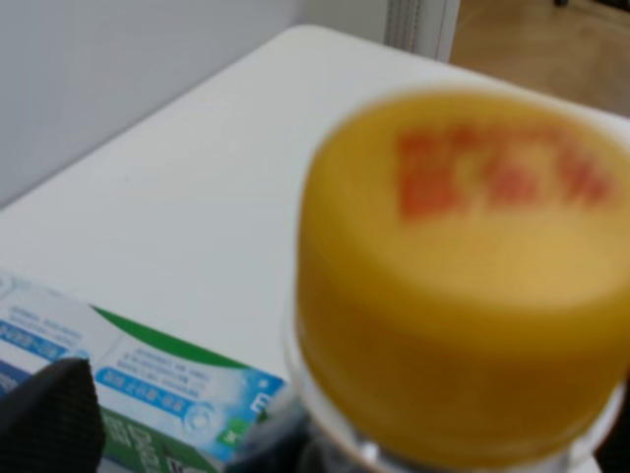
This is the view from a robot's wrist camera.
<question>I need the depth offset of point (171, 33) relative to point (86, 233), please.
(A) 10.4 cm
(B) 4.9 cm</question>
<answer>A</answer>
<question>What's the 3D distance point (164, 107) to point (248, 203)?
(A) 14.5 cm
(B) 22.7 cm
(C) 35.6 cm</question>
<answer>A</answer>
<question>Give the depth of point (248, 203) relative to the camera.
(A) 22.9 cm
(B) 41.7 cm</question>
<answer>B</answer>
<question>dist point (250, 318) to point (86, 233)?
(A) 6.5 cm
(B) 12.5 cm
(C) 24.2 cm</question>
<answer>B</answer>
